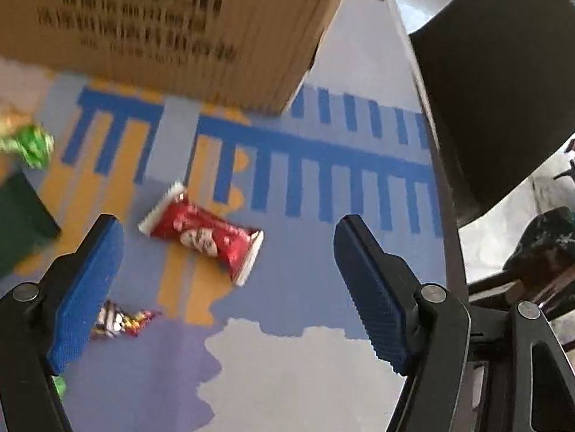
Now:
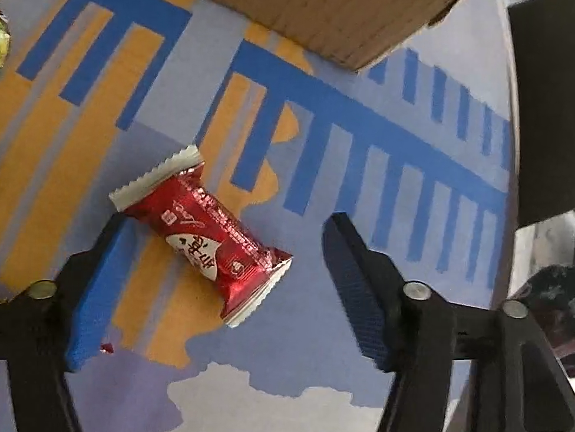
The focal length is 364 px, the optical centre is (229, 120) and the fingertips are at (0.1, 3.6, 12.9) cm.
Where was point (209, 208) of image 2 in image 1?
[199, 213]
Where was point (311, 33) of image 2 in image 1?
[242, 98]
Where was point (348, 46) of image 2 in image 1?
[267, 100]
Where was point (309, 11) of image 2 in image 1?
[234, 85]
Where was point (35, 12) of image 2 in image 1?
[62, 122]
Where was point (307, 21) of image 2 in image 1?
[236, 91]
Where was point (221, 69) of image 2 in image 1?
[191, 135]
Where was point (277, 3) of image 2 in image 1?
[214, 85]
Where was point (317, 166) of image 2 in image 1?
[267, 180]
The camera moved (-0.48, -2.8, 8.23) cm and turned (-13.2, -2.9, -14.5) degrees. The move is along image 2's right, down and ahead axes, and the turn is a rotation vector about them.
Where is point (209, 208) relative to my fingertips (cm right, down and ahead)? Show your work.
In image 1: (199, 213)
Lens distortion: small
With the camera's turn undone = (199, 213) rotated by (13.2, 2.9, 14.5) degrees = (207, 120)
Shift in y = 120 − 208 = -88 px
Pixels from centre = 120 − 120 = 0 px
Depth = (focal length × move down − pixels from centre × move ahead) ÷ shift = (364 × (-2.8) − 0 × 8.23) ÷ (-88) = (-1019.2 − 0) ÷ (-88) = -1019.2 ÷ (-88) = 11.6 cm
Right of the camera = (x − centre x) × depth ÷ focal length = (209 − 229) × 11.6 ÷ 364 = -0.6 cm
Down from the camera = (y − centre y) × depth ÷ focal length = (208 − 120) × 11.6 ÷ 364 = 2.8 cm
Offset = (right, down, depth) − fingertips = (-0.6, 2.8, 11.6) − (0.1, 3.6, 12.9) = (-0.7, -0.8, -1.3) cm
Would closing now pinch that exact spot? maybe
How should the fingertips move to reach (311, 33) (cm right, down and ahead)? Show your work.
In image 1: (242, 98)
Lens distortion: too large to triangulate
Depth by eye ≈ 15.5 cm
Right of the camera = (x − centre x) × depth ÷ focal length = (311 − 229) × 15.5 ÷ 364 = 3.5 cm
Down from the camera = (y − centre y) × depth ÷ focal length = (33 − 120) × 15.5 ÷ 364 = -3.7 cm
Offset = (right, down, depth) − fingertips = (3.5, -3.7, 15.5) − (0.1, 3.6, 12.9) = (3.4, -7.3, 2.6) cm
Would closing now pinch that exact spot? no
